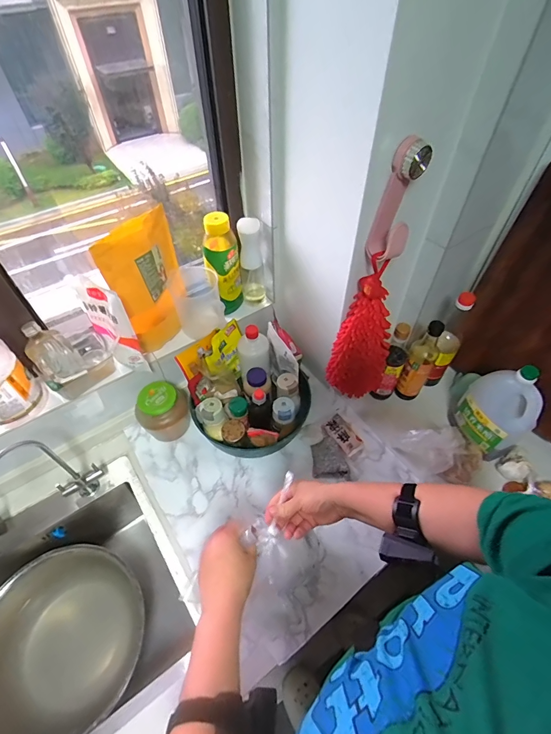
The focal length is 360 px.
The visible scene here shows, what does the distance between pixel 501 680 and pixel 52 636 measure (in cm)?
86.1

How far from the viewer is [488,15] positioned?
51.8cm

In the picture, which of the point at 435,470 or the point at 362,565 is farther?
the point at 435,470

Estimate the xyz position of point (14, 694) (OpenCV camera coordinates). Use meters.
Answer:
(-0.485, 0.610, 0.669)

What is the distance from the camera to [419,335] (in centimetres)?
92.2

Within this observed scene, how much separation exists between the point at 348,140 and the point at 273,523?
23.85 inches

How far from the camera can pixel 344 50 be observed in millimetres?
463

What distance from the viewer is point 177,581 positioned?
68.6 centimetres

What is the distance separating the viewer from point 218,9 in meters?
0.567

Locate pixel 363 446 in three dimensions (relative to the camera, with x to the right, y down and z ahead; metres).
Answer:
(0.207, 0.187, 0.846)

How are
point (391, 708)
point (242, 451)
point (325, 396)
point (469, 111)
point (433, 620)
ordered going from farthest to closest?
point (325, 396) → point (242, 451) → point (469, 111) → point (433, 620) → point (391, 708)

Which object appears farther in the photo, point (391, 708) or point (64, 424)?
point (64, 424)

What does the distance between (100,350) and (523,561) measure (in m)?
0.771

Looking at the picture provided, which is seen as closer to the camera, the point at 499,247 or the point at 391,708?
the point at 391,708

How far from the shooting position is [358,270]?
2.252 feet

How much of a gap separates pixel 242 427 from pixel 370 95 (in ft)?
1.973

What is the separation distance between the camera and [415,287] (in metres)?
0.842

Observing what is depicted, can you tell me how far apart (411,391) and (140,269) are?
0.690m

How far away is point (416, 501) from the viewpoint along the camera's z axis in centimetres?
49.0

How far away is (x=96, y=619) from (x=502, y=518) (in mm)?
831

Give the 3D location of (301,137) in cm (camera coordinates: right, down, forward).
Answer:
(4.4, -38.6, 60.3)

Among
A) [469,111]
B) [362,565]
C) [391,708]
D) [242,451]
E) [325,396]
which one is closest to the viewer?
[391,708]

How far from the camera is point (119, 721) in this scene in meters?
0.572
